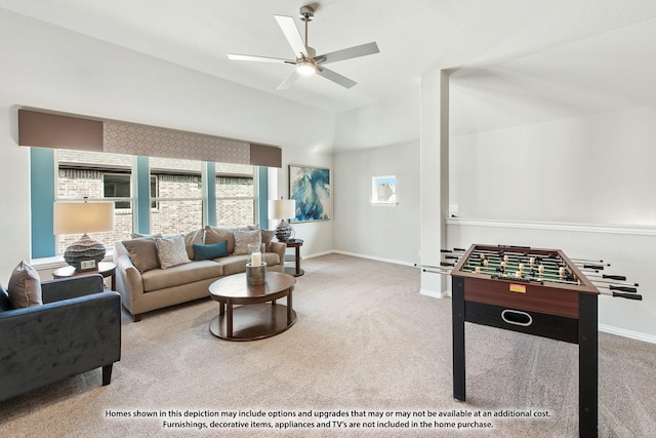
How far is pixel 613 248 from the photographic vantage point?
109 inches

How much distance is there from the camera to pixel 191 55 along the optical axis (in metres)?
3.16

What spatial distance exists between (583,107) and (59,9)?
5.65 meters

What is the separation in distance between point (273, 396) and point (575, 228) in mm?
3165

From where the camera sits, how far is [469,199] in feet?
16.8

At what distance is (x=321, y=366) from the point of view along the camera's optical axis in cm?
226

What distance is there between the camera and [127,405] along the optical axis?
6.11 ft

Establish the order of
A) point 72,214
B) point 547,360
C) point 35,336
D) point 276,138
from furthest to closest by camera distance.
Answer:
point 276,138, point 72,214, point 547,360, point 35,336

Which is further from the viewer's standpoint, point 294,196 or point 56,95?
point 294,196

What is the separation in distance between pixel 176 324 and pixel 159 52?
2818mm

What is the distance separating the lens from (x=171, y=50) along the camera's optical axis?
3053 mm

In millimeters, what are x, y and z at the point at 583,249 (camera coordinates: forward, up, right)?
(2918, -302, 2508)

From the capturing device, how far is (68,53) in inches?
110

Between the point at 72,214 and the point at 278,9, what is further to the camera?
the point at 72,214

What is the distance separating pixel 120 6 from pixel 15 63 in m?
1.26

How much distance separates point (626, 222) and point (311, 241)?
4969 mm

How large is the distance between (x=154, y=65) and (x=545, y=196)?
5436mm

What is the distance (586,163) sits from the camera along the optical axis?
4.09 metres

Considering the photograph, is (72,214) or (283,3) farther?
(72,214)

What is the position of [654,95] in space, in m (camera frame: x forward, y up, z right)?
(3.43, 1.42, 3.77)

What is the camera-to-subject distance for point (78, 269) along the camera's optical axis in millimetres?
2961

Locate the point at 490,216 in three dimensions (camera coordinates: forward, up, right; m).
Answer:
(4.92, 0.03, 2.69)

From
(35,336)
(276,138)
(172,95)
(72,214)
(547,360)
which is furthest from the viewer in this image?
(276,138)
